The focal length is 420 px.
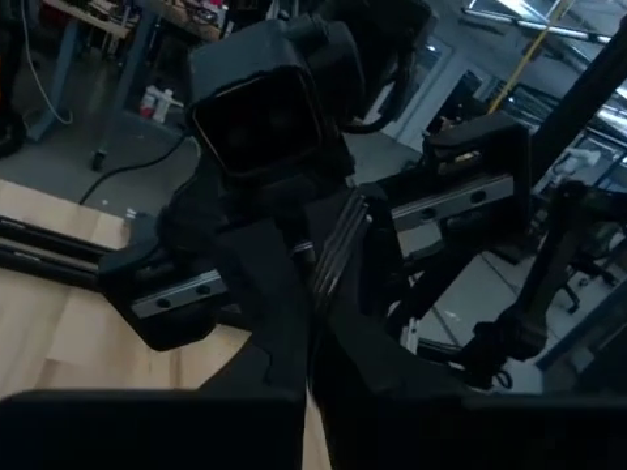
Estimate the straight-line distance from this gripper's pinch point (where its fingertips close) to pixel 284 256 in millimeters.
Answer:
55

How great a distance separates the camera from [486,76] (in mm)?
5109

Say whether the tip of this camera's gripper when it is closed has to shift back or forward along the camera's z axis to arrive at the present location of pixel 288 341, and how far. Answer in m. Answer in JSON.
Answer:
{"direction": "back", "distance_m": 0.036}

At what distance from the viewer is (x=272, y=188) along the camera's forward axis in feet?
0.592

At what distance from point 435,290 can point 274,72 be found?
56.2cm

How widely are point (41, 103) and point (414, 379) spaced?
324.9 cm

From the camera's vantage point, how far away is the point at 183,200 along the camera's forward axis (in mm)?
184

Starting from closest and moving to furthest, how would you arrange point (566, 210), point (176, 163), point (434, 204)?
point (434, 204) < point (566, 210) < point (176, 163)

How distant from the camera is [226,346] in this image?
0.567m

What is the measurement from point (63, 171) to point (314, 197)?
2420 mm

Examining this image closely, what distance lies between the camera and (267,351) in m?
0.070

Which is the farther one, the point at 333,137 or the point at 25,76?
the point at 25,76

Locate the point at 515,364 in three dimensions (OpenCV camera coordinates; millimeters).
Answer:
(499, 324, 1093)

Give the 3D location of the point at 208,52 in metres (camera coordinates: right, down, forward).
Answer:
(-0.043, -0.073, 0.167)

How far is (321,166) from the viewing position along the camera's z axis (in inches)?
7.22

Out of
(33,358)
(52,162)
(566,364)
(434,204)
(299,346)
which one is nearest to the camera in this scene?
(299,346)

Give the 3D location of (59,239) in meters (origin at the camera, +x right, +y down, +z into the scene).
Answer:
(-0.340, 0.006, 0.535)

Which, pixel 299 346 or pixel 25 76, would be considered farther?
pixel 25 76

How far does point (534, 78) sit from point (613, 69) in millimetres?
5290

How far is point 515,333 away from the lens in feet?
2.597

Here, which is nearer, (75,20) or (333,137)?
(333,137)

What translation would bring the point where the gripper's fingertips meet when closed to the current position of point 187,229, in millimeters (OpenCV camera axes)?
(-56, -23, 72)

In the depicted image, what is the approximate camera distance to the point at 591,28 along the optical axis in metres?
4.979

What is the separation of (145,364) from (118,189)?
2080 mm

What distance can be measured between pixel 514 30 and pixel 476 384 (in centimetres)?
525.0

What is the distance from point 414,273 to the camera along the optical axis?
24.78 inches

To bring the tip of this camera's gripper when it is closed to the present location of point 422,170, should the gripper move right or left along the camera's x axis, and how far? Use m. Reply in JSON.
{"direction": "right", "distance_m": 0.045}
